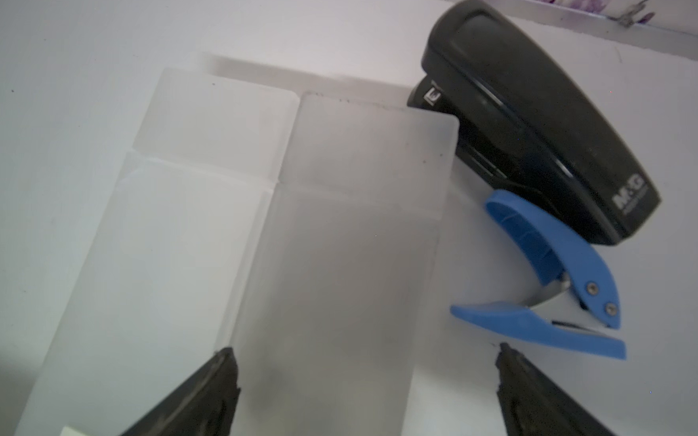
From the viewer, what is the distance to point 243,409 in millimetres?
107

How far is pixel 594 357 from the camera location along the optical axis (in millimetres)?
107

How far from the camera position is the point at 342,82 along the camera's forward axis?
15.0 cm

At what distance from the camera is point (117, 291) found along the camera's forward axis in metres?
0.136

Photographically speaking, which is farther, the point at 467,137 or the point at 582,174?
the point at 467,137

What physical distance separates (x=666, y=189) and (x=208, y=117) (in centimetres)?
23.3

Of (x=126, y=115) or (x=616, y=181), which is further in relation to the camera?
(x=126, y=115)

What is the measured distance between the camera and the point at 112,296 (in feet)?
0.445

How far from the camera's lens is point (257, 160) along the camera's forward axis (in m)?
0.139

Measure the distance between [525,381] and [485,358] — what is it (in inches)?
1.42

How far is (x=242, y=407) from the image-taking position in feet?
0.353

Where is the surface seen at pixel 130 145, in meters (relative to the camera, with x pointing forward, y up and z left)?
(0.156, 0.039, 0.124)

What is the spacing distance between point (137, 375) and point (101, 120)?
0.135 metres

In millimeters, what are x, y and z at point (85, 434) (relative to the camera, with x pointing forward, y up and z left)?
(121, -86, 113)

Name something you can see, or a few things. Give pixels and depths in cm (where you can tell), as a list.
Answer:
- frosted case (342, 263)
- black stapler (535, 120): 9.0 cm

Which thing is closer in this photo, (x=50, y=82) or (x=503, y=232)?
(x=503, y=232)

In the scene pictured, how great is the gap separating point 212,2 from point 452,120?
168 mm

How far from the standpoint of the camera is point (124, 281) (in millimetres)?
136
